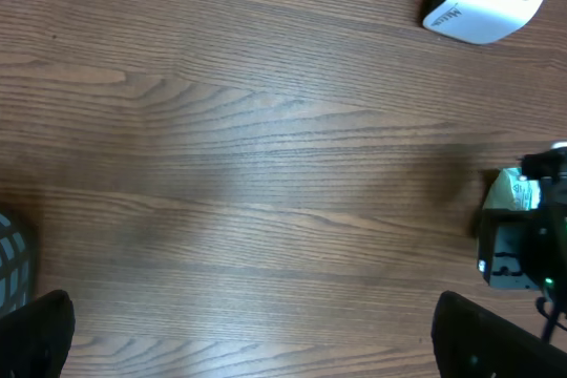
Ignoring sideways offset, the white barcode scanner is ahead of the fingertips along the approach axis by 31.2 cm.
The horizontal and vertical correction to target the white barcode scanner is 23.0 cm right and 7.5 cm up.
